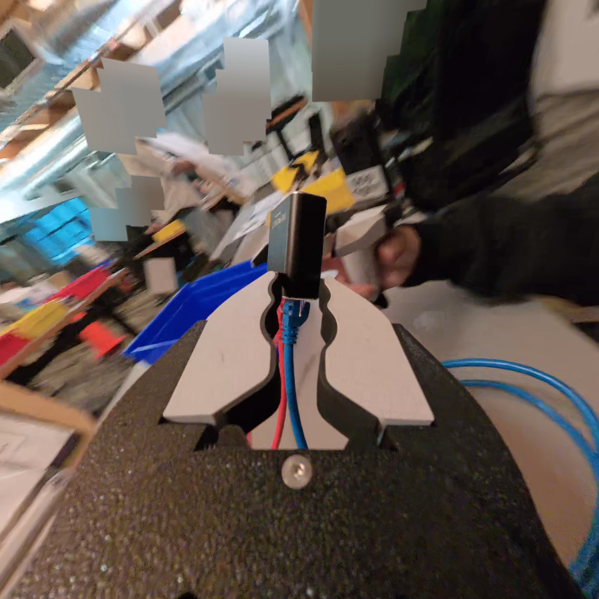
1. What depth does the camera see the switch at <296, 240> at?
About 5.2 inches.
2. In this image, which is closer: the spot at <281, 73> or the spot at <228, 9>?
The spot at <228, 9>.
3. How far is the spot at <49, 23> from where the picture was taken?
About 94.2 inches.
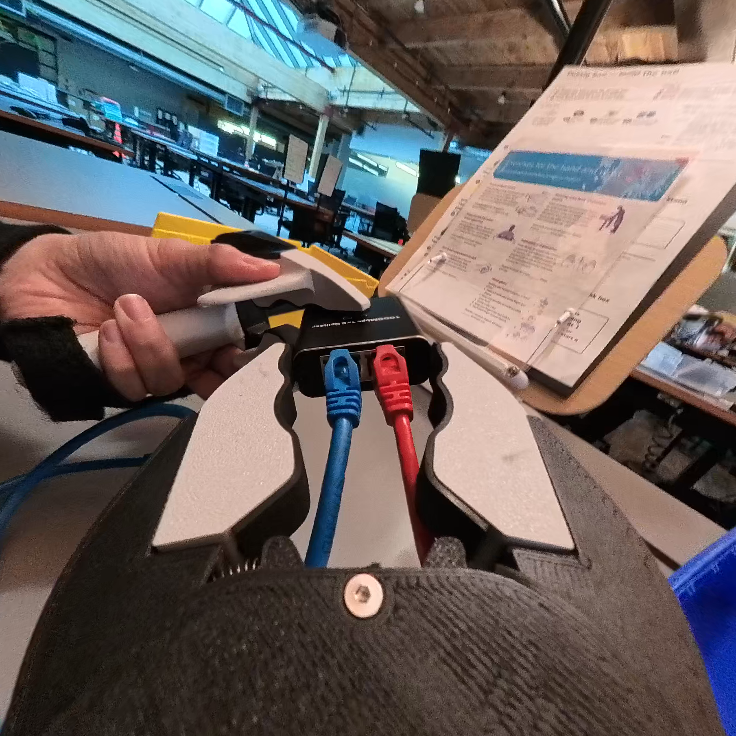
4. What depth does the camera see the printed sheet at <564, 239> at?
About 15.2 inches.
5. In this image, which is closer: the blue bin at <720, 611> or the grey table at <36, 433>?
The grey table.
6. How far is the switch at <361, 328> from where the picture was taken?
About 5.4 inches.
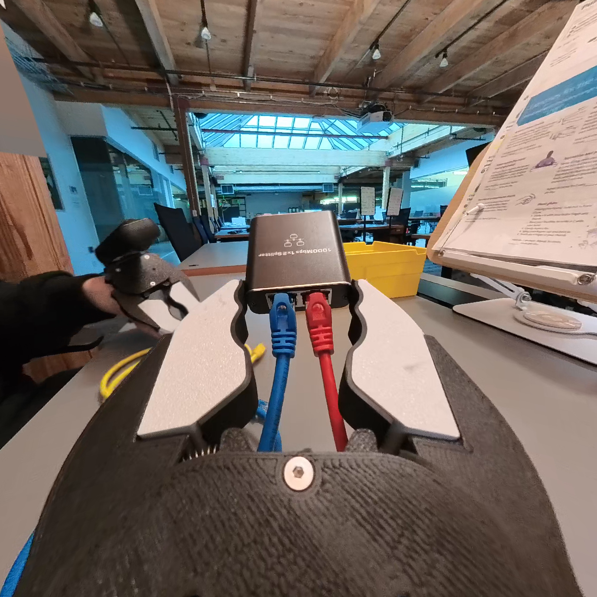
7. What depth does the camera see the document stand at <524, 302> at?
About 17.5 inches.
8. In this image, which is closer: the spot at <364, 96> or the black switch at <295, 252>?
The black switch at <295, 252>.
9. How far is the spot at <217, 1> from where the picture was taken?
About 119.9 inches.
